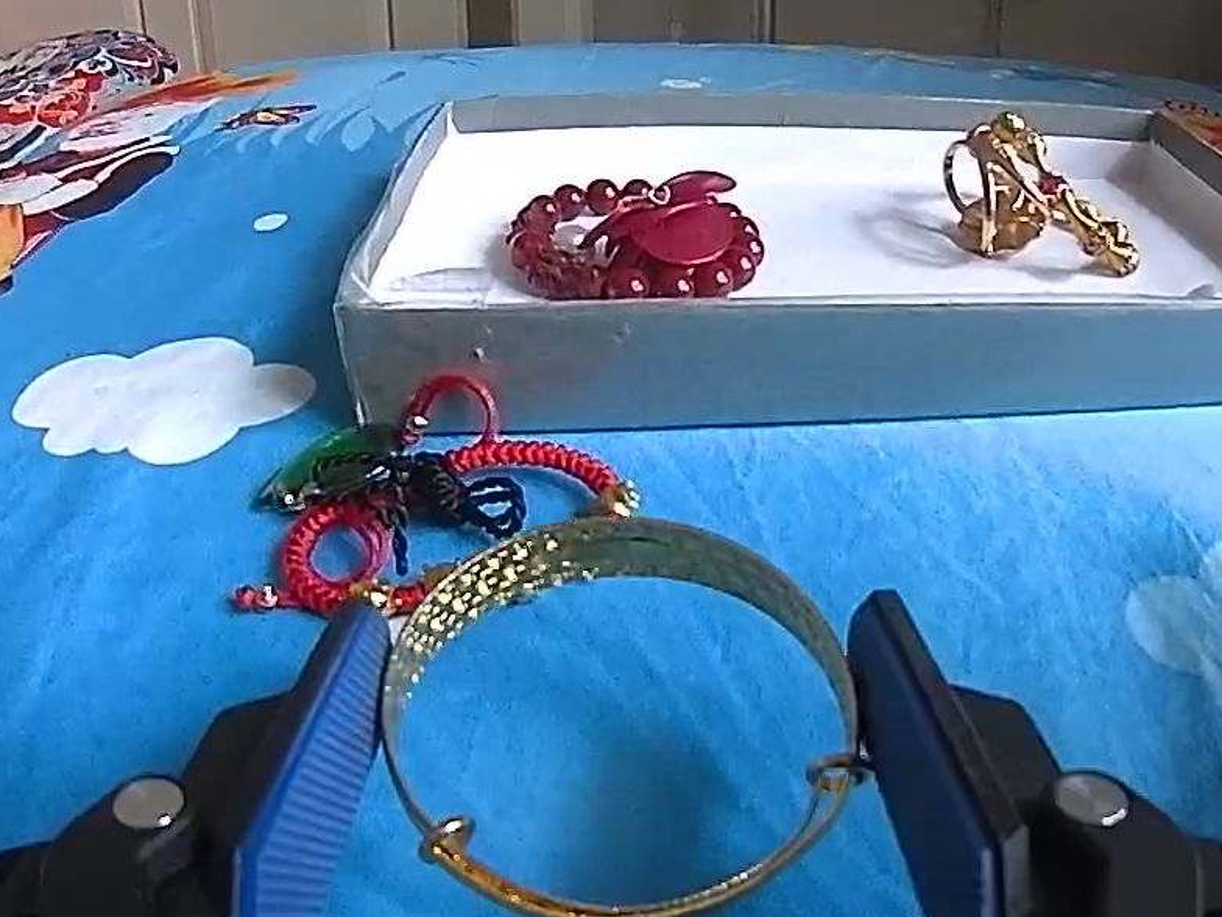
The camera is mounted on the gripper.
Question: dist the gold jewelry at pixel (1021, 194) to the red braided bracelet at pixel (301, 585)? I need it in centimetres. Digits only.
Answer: 22.8

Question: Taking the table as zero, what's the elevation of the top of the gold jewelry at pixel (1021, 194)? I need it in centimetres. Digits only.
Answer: 4.1

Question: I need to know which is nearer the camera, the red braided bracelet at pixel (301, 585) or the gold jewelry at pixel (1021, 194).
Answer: red braided bracelet

